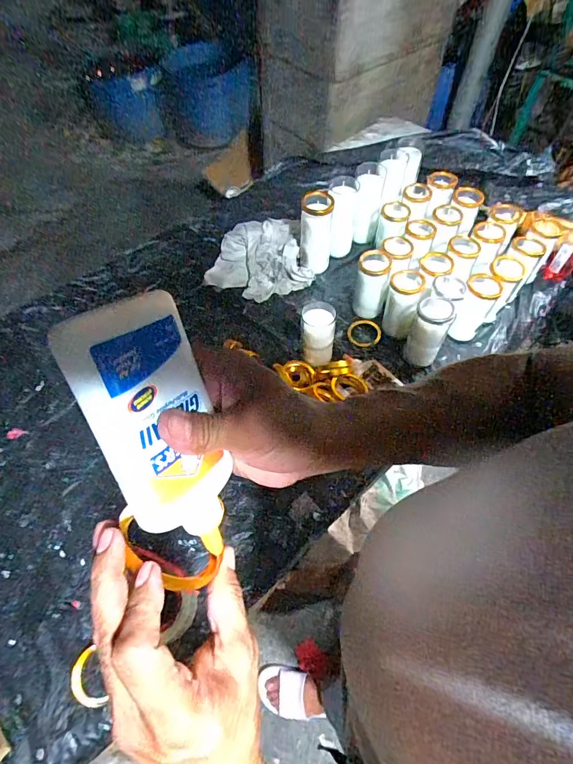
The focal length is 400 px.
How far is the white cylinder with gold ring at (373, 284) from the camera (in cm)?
86.6
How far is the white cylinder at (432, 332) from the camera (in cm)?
80.2
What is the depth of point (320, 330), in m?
0.766
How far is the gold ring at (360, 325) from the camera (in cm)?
88.1
